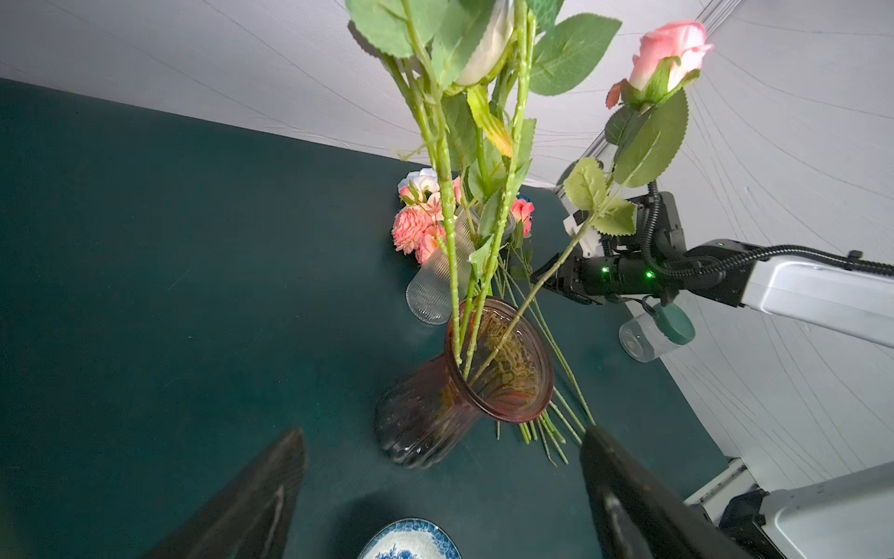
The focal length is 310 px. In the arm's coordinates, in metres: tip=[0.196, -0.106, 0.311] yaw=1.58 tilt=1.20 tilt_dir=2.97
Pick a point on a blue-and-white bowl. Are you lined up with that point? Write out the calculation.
Blue-and-white bowl: at (411, 538)
Where the gripper would land, going straight down: (313, 519)
Gap right in the image ≈ 0.091 m
Gap up in the image ≈ -0.014 m
Image right, in the arm's axes = (cos(yaw), sin(yaw)) = (cos(1.58), sin(1.58)) = (-0.009, 1.000)
Image up, in the arm's axes = (-sin(yaw), cos(yaw)) = (-1.000, -0.009)
Move = gap right × image right + gap up × image up = 0.091 × (-0.009, 1.000) + (-0.014) × (-1.000, -0.009) = (0.013, 0.091) m
New position = tip + move = (0.196, -0.106) + (0.013, 0.091) = (0.209, -0.015) m
Length of the move = √(0.013² + 0.091²) = 0.092 m
Lined up (within 0.02 m)? 0.092 ≥ 0.02, so no
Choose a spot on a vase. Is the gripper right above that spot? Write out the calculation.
Vase: at (430, 410)
Where the gripper would land, going straight down: (313, 519)
Gap right in the image ≈ 0.071 m
Gap up in the image ≈ 0.070 m
Image right, in the arm's axes = (cos(yaw), sin(yaw)) = (cos(1.58), sin(1.58)) = (-0.009, 1.000)
Image up, in the arm's axes = (-sin(yaw), cos(yaw)) = (-1.000, -0.009)
Move = gap right × image right + gap up × image up = 0.071 × (-0.009, 1.000) + 0.070 × (-1.000, -0.009) = (-0.071, 0.070) m
New position = tip + move = (0.196, -0.106) + (-0.071, 0.070) = (0.125, -0.036) m
Length of the move = √((-0.071)² + 0.070²) = 0.100 m
Lined up (within 0.02 m)? 0.100 ≥ 0.02, so no
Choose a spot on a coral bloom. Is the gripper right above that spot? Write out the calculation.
Coral bloom: at (411, 220)
Where the gripper would land, going straight down: (313, 519)
Gap right in the image ≈ 0.051 m
Gap up in the image ≈ 0.356 m
Image right, in the arm's axes = (cos(yaw), sin(yaw)) = (cos(1.58), sin(1.58)) = (-0.009, 1.000)
Image up, in the arm's axes = (-sin(yaw), cos(yaw)) = (-1.000, -0.009)
Move = gap right × image right + gap up × image up = 0.051 × (-0.009, 1.000) + 0.356 × (-1.000, -0.009) = (-0.356, 0.048) m
New position = tip + move = (0.196, -0.106) + (-0.356, 0.048) = (-0.160, -0.058) m
Length of the move = √((-0.356)² + 0.048²) = 0.359 m
Lined up (within 0.02 m)? 0.359 ≥ 0.02, so no
